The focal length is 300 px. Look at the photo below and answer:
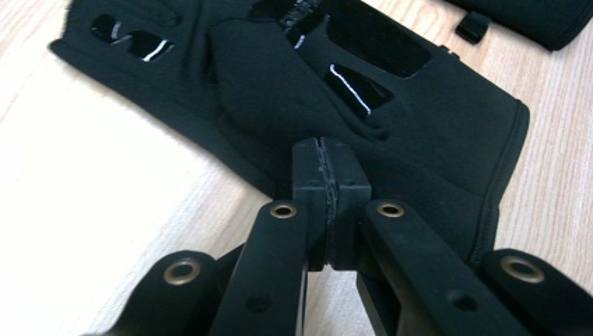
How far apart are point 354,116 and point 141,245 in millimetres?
92

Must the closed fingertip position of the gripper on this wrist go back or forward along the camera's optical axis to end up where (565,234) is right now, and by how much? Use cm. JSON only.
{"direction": "forward", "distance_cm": 2.1}

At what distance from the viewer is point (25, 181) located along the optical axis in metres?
0.11

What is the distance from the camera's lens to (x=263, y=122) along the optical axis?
11.2cm

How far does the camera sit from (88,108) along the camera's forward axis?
4.77 inches

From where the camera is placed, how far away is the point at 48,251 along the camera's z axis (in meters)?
0.10

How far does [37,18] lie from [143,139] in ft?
0.24

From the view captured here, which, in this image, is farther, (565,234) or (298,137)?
(565,234)

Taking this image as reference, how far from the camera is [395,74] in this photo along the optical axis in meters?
0.13

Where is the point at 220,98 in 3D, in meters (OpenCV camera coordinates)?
(-0.029, -0.026, 0.114)

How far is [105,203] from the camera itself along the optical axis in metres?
0.11

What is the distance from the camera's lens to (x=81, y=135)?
118mm

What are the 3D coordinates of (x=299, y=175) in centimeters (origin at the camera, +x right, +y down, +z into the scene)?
(0.1, 0.2, 8.6)

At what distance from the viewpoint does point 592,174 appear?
142mm

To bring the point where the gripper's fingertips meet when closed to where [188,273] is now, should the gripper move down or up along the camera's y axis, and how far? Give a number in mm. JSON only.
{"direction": "down", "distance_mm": 19}

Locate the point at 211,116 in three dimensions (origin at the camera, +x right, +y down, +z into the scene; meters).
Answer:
(-0.031, -0.019, 0.112)

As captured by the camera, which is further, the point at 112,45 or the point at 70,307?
the point at 112,45

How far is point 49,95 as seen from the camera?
12.0cm

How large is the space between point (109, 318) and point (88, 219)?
0.116 ft

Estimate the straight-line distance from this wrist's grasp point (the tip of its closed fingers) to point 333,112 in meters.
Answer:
0.02

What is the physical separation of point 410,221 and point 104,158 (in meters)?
0.11

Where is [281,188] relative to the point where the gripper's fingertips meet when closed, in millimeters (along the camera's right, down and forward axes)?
(-15, 5, -7)

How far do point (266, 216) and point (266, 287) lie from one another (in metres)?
0.02
